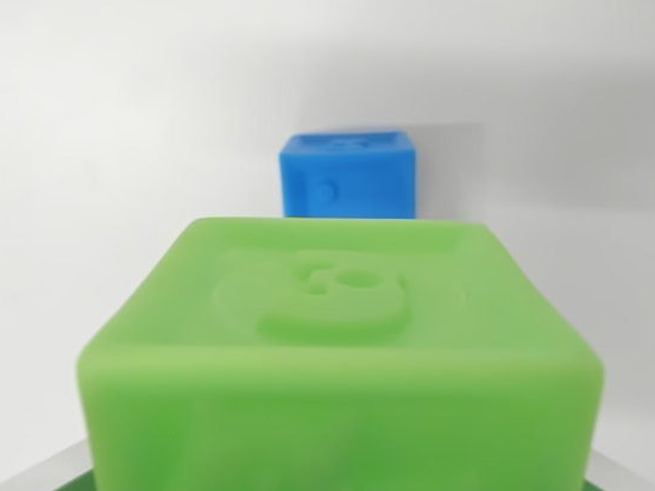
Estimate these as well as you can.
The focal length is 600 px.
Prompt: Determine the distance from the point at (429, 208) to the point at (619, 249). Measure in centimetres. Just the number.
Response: 9.5

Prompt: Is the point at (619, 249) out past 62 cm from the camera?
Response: no

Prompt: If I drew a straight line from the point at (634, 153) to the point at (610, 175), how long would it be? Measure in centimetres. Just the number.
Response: 1.4

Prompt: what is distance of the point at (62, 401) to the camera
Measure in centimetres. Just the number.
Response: 32.7

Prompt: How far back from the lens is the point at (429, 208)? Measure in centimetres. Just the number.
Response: 28.9

